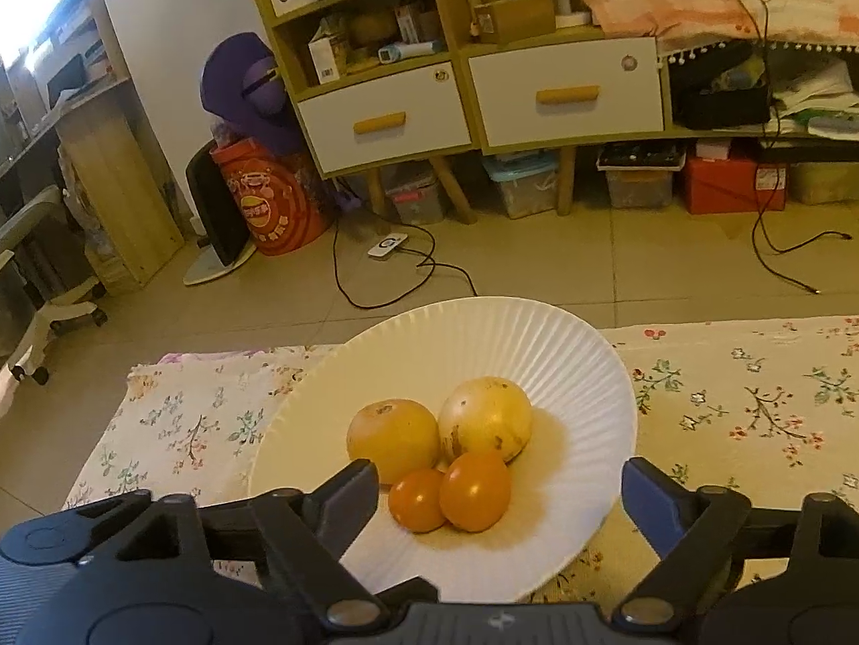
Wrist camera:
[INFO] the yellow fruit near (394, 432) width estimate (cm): 4.8
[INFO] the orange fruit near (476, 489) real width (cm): 3.2
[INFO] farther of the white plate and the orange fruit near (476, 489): white plate
